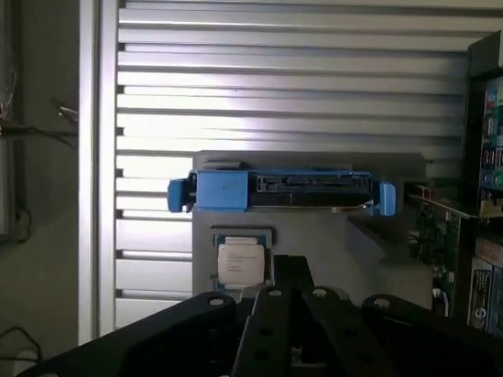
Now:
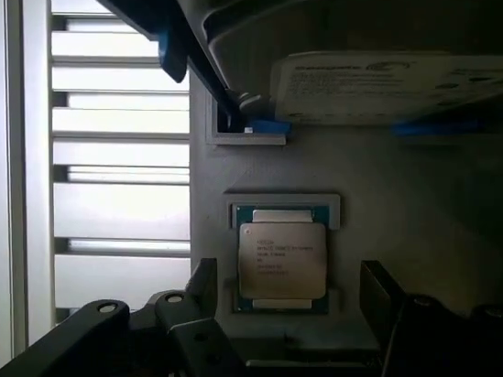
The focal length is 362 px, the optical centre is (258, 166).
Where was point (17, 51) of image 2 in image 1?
[96, 146]
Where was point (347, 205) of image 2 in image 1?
[277, 234]
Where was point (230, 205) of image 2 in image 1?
[213, 234]
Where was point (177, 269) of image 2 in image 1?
[184, 268]
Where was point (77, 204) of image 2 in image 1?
[129, 231]
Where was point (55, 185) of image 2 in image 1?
[117, 220]
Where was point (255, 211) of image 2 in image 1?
[226, 238]
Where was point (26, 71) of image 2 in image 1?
[101, 157]
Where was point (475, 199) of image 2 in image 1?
[345, 232]
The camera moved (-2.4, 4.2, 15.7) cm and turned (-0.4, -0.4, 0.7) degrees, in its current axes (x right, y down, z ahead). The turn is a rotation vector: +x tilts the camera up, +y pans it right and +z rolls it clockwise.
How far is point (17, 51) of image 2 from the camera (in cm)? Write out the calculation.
Same point in image 1: (96, 146)
Lens distortion: small
With the camera's turn undone = (96, 146) rotated by (0.4, 0.4, -0.7) degrees = (99, 145)
Disparity in y = 145 - 51 = 94 px
Pixels from centre = 145 - 166 = -21 px
Depth = (focal length × move down - pixels from centre × move ahead) / disparity = (362 × 4.2 - (-21) × 15.7) / 94 = (1520.4 - (-329.7)) / 94 = 1850.1 / 94 = 19.7 cm
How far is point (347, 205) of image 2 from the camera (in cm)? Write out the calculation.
Same point in image 1: (277, 234)
Lens distortion: small
With the camera's turn undone = (277, 234) rotated by (0.4, 0.4, -0.7) degrees = (280, 231)
Disparity in x = 280 - 347 = -67 px
Pixels from centre = 280 - 258 = 22 px
Depth = (focal length × move right - pixels from centre × move ahead) / disparity = (362 × (-2.4) - 22 × 15.7) / (-67) = (-868.8 - 345.4) / (-67) = -1214.2 / (-67) = 18.1 cm
